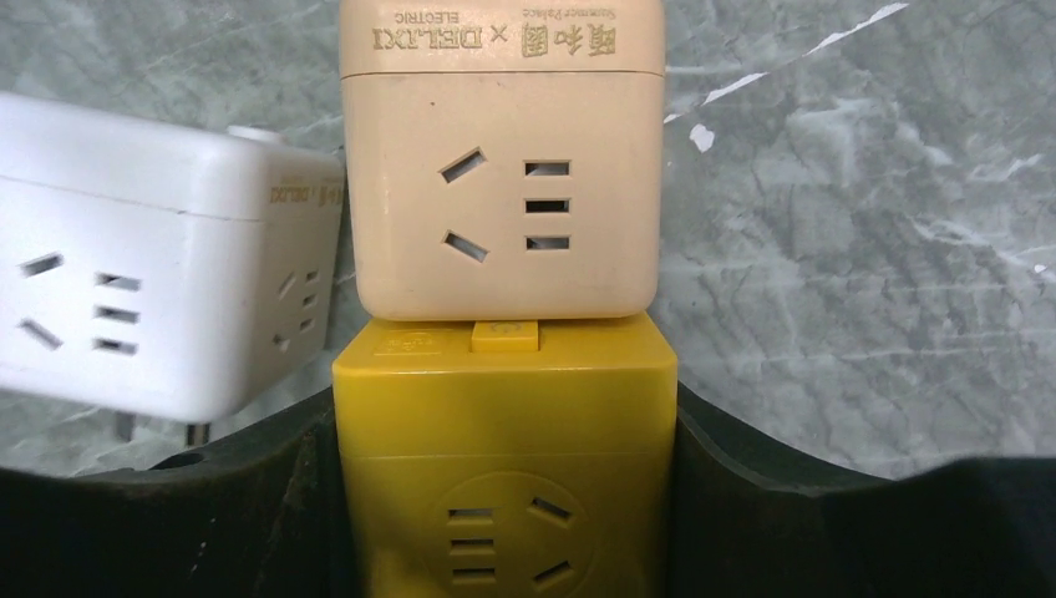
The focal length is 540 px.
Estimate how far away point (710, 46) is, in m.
0.144
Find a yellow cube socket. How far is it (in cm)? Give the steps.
Location: (507, 417)
Edges: (343, 461), (670, 455)
Size in the image = √((670 − 343)² + (461 − 455)²) = 327 px
True size ≈ 5.6 cm
Depth = focal length × true size ÷ size in the image = 540 × 5.6 ÷ 327 = 9.2 cm
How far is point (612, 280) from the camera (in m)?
0.095
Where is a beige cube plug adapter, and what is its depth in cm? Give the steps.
Location: (503, 90)
Edges: (349, 160), (660, 160)
Size in the image = 660 − 349 = 311 px
True size ≈ 5.3 cm
Depth = focal length × true size ÷ size in the image = 540 × 5.3 ÷ 311 = 9.2 cm
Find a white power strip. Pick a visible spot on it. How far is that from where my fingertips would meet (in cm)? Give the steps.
Where the fingertips would meet: pixel (516, 364), depth ≈ 14.9 cm
White power strip: pixel (169, 223), depth ≈ 9.8 cm
Forward = object depth − fingertip depth = 9.8 − 14.9 = -5.1 cm
Right of the fingertips ≈ -6.1 cm
Down from the fingertips ≈ -3.2 cm
Distance = √(forward² + right² + down²) = √((-5.1)² + (-6.1)² + (-3.2)²) = 8.6 cm
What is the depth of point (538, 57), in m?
0.086
